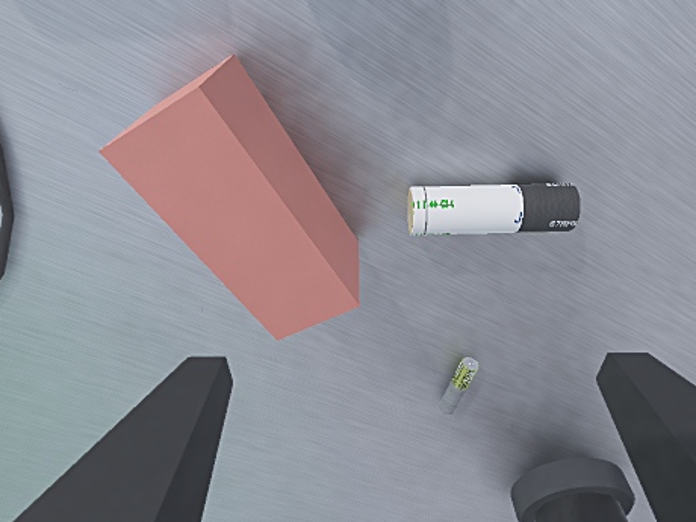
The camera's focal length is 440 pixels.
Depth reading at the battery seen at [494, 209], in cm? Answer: Around 18.0 cm
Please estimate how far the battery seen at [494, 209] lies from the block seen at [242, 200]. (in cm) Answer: Around 10.1 cm
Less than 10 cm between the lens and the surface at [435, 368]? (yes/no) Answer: No
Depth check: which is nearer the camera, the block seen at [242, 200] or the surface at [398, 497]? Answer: The block seen at [242, 200]
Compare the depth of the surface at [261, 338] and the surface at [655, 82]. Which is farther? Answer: The surface at [261, 338]
